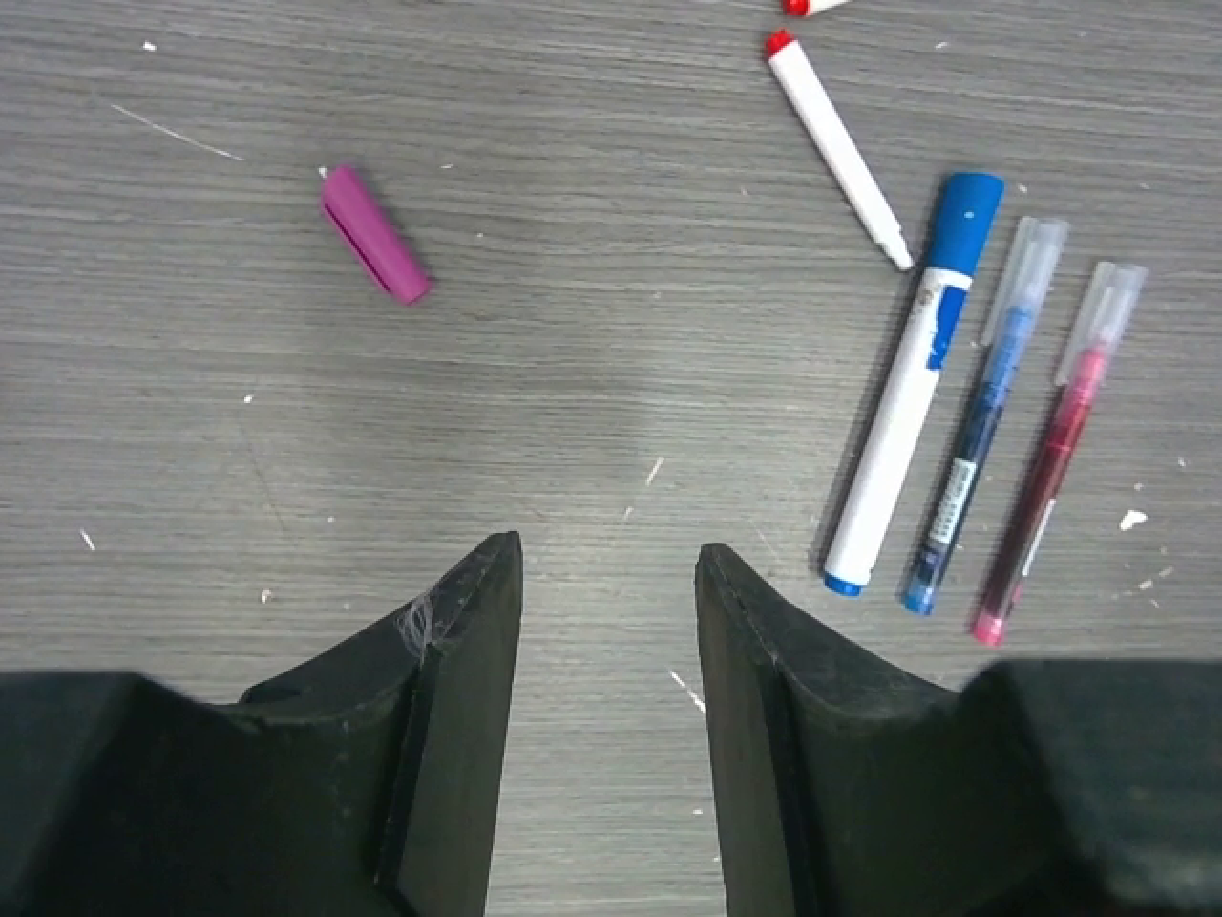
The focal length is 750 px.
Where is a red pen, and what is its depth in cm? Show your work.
Location: (1114, 291)
Opposite edges: (977, 636), (1123, 267)
Size in pixels = sqrt((1123 - 977)^2 + (636 - 267)^2) = 397 px
Physical size ≈ 13.9 cm
Distance from the camera = focal length * physical size / size in pixels = 750 * 13.9 / 397 = 26.3 cm
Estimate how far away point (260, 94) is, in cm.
21.5
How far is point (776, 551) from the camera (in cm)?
26.4
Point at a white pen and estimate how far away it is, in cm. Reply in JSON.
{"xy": [787, 58], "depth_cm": 22.2}
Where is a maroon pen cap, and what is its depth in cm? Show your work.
Location: (350, 205)
Opposite edges: (328, 176), (413, 300)
Size in pixels = sqrt((413 - 328)^2 + (300 - 176)^2) = 150 px
Physical size ≈ 4.2 cm
Distance from the camera = focal length * physical size / size in pixels = 750 * 4.2 / 150 = 21.0 cm
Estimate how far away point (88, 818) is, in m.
0.032
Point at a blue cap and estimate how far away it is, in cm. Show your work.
Location: (969, 205)
Opposite edges: (952, 270), (978, 172)
Size in pixels = sqrt((978 - 952)^2 + (270 - 172)^2) = 101 px
Physical size ≈ 3.1 cm
Distance from the camera = focal length * physical size / size in pixels = 750 * 3.1 / 101 = 23.0 cm
